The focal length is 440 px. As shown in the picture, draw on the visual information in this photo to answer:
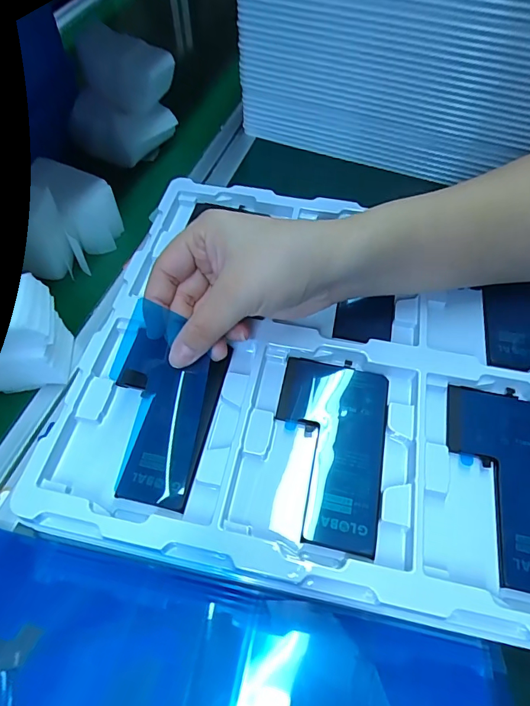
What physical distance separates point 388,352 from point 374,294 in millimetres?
39

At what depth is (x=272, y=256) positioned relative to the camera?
235 millimetres

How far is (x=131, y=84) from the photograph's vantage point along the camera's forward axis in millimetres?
396

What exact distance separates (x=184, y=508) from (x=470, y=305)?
0.764 feet

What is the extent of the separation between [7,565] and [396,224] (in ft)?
0.954

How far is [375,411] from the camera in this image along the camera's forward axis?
0.878 ft

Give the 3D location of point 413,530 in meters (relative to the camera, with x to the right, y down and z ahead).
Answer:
(0.078, 0.093, 0.231)

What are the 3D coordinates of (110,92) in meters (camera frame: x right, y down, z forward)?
(-0.141, -0.238, 0.400)

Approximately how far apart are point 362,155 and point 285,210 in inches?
5.35

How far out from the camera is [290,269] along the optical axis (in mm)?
237

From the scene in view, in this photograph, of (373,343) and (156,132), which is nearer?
(373,343)

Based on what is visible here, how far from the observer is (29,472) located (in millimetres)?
241

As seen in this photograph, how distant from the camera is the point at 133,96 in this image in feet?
1.320

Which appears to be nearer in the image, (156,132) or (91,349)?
(91,349)

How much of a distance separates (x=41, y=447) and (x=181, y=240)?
0.143 metres

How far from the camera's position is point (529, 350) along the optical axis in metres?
0.289

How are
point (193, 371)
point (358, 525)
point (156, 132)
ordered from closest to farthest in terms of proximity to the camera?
1. point (358, 525)
2. point (193, 371)
3. point (156, 132)

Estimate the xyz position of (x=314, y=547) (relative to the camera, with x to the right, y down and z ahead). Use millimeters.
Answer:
(26, 101, 229)

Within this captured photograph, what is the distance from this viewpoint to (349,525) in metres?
0.233

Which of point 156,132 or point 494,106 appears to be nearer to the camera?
point 494,106

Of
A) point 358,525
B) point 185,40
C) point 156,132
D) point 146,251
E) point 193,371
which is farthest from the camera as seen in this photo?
point 185,40

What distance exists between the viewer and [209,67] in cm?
98.7

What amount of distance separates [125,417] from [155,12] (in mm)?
1430
